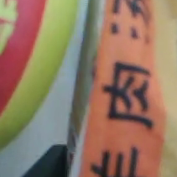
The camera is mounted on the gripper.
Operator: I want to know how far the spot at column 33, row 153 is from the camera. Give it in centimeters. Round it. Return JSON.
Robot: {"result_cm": 16}
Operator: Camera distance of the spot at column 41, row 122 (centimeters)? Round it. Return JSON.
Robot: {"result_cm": 16}
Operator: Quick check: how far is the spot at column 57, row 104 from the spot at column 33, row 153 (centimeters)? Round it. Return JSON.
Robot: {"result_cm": 2}
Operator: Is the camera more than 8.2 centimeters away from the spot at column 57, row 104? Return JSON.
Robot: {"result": true}
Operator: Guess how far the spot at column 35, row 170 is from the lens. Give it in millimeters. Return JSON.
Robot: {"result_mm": 102}
